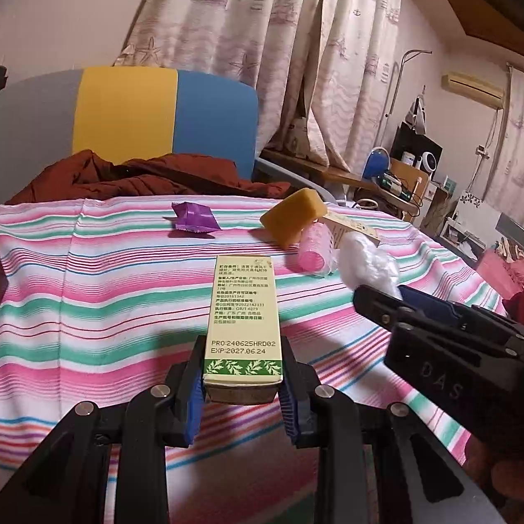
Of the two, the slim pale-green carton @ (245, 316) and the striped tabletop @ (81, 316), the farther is the striped tabletop.
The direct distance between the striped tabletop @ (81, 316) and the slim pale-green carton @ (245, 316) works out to 13.6 cm.
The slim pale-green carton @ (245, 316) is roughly 3.0 cm across.
